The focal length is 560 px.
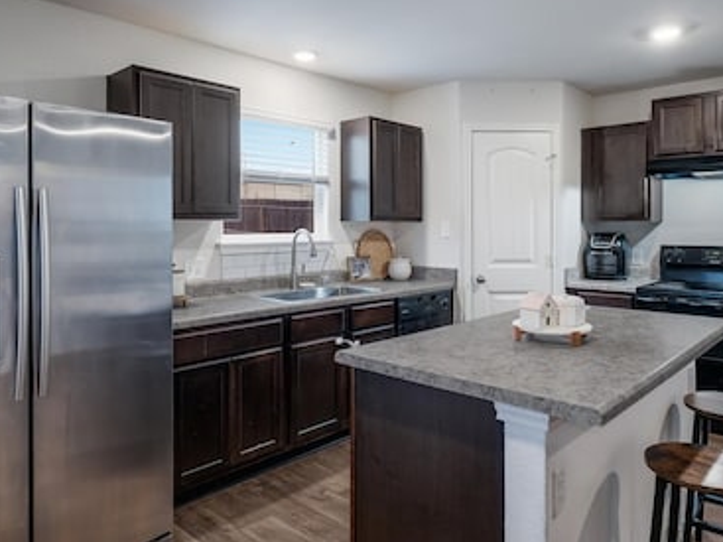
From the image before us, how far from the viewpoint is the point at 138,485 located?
2.42 metres

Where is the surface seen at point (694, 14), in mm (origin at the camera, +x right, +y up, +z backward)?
(1843, 1419, -2895)

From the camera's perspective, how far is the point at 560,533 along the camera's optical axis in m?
1.58

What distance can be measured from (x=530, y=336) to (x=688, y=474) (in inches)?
25.5

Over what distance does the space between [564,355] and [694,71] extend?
3420 mm

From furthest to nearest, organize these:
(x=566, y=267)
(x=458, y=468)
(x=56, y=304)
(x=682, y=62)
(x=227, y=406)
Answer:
(x=566, y=267) → (x=682, y=62) → (x=227, y=406) → (x=56, y=304) → (x=458, y=468)

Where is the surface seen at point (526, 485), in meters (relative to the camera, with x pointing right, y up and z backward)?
(0.45, -0.57, -1.53)

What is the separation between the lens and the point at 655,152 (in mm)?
4153

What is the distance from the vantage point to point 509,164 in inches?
174

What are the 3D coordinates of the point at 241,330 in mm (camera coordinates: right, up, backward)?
(-629, -300, -3023)

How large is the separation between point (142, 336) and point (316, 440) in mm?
1497

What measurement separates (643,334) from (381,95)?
10.7ft

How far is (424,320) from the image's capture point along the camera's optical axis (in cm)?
416

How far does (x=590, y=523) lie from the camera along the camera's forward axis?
1.75 m

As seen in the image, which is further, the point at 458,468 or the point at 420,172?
the point at 420,172

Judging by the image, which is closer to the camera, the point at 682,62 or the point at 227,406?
the point at 227,406

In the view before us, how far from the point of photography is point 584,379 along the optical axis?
5.07 ft

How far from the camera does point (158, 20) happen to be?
10.2 ft

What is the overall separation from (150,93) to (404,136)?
6.86ft

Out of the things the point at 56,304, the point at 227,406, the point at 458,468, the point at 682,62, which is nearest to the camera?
the point at 458,468

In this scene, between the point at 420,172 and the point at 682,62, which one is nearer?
the point at 682,62

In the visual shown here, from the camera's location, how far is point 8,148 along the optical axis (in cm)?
197

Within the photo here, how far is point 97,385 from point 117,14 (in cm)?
204
